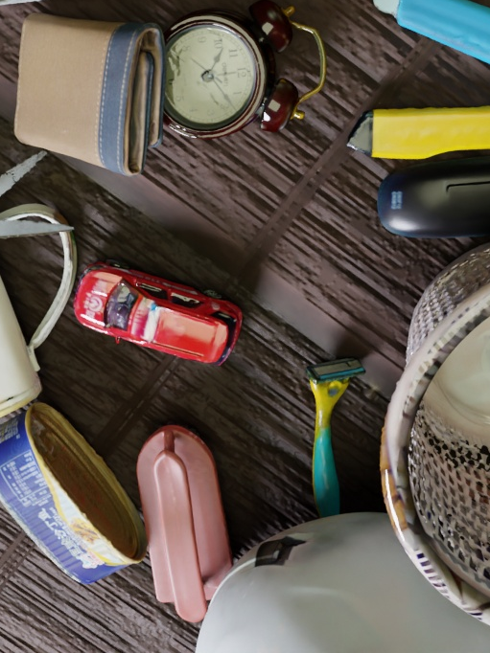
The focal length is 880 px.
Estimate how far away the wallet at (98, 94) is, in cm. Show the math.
Edges: (113, 22), (114, 172)
Real size across the view ~ 9.5 cm
Size in the image = sqrt((114 - 113)**2 + (172 - 22)**2) = 150 px
Depth = focal length * real size / size in the image = 880 * 9.5 / 150 = 55.7 cm
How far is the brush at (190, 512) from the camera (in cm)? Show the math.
Edges: (169, 424), (200, 620)
Real size across the view ~ 14.7 cm
Size in the image = sqrt((200 - 169)**2 + (620 - 424)**2) = 198 px
Depth = focal length * real size / size in the image = 880 * 14.7 / 198 = 65.3 cm
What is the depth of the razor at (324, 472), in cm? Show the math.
Edges: (330, 360), (337, 514)
Real size across the view ~ 11.3 cm
Size in the image = sqrt((337 - 330)**2 + (514 - 360)**2) = 154 px
Depth = focal length * real size / size in the image = 880 * 11.3 / 154 = 64.6 cm
